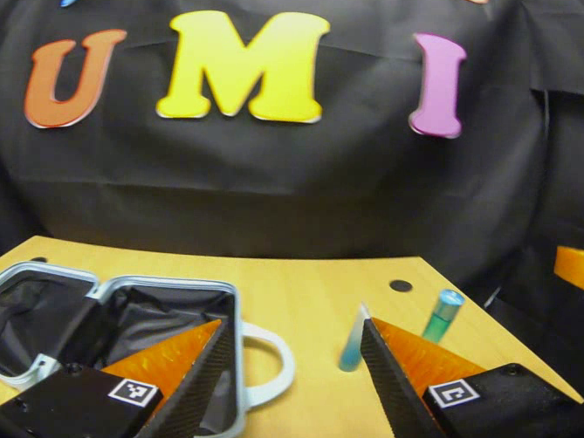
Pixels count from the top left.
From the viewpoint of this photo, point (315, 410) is 10.4 inches away.
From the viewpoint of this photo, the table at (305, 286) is 21.5 inches away.
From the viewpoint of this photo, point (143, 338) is 12.9 inches away.
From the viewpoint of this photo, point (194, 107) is 19.6 inches away.
